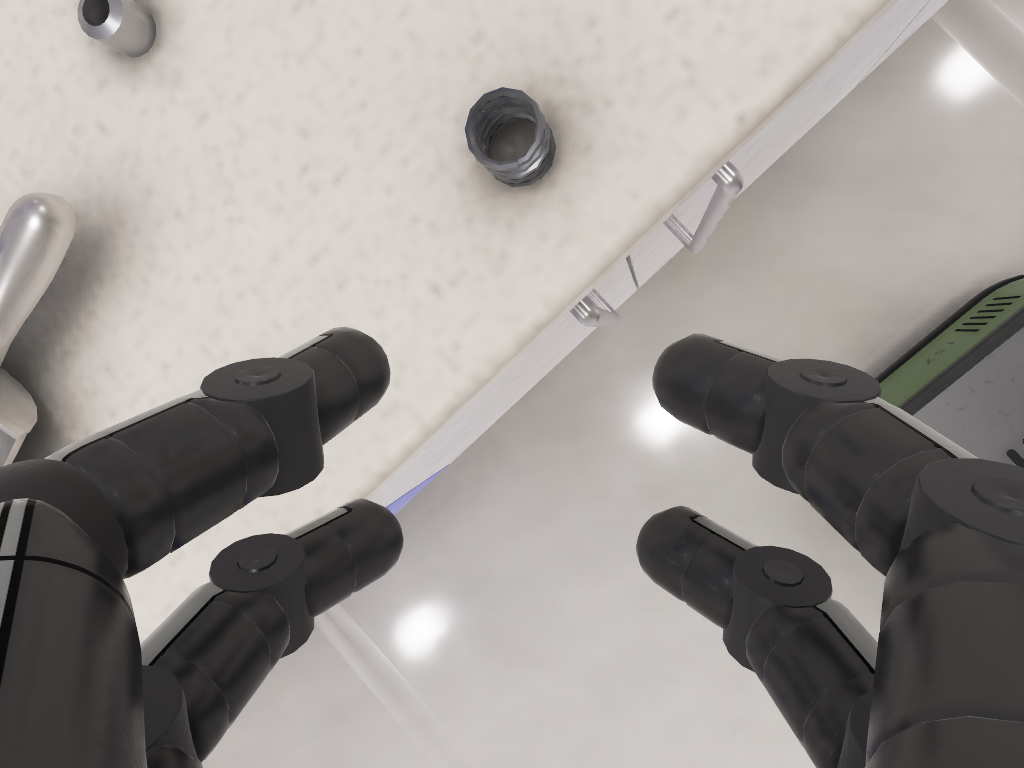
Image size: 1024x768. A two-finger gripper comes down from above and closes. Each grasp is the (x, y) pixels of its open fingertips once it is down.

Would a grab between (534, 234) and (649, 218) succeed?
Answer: No

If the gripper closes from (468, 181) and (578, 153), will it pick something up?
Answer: Yes

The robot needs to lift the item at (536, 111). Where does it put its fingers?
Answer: [[463, 189], [571, 101]]

